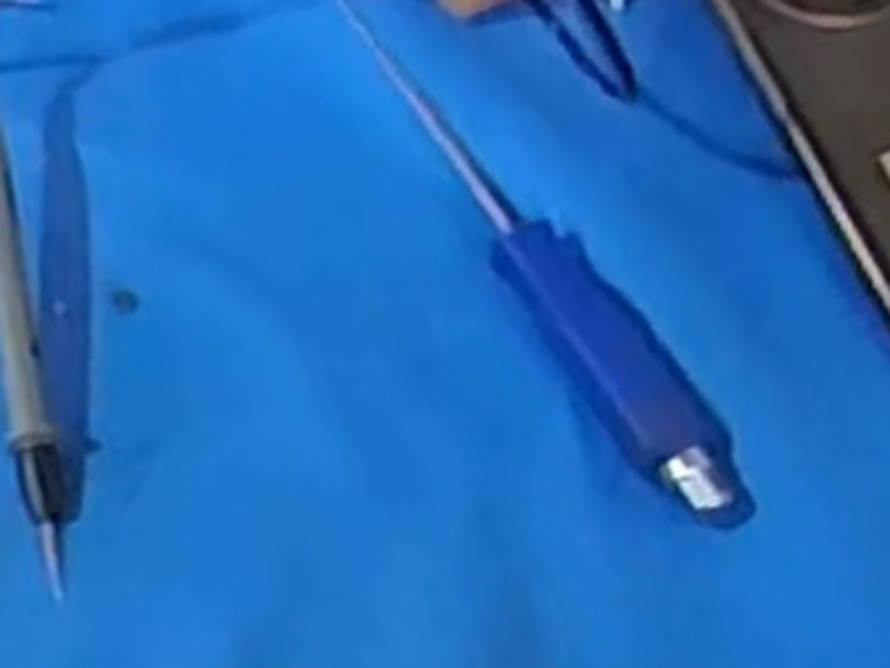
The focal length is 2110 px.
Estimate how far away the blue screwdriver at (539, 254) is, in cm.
53.6
